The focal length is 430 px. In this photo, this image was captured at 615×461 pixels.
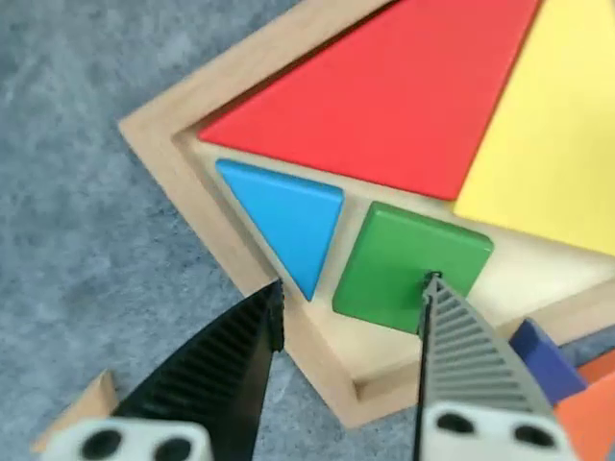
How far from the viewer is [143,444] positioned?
7.0cm

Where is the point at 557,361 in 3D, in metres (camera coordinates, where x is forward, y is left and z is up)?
(0.124, -0.071, -0.037)

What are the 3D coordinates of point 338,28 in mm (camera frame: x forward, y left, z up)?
(97, -7, 45)

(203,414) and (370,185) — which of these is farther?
(370,185)

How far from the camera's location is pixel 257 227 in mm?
121

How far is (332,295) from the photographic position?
0.132 m

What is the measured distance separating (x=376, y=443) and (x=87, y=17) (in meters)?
0.162

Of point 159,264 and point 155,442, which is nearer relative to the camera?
point 155,442

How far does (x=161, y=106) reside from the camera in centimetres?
10.4

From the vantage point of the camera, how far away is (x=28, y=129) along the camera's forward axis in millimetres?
115

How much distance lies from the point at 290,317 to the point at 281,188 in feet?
0.132

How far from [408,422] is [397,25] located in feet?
0.430

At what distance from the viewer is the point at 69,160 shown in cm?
11.9

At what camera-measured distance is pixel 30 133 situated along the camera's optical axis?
0.380ft

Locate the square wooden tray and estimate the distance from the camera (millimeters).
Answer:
[163,144], 108 millimeters

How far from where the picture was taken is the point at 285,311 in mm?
128

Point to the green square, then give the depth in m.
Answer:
(408,259), 0.120 m

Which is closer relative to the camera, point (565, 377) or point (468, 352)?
point (468, 352)

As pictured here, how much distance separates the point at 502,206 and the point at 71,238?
0.121m
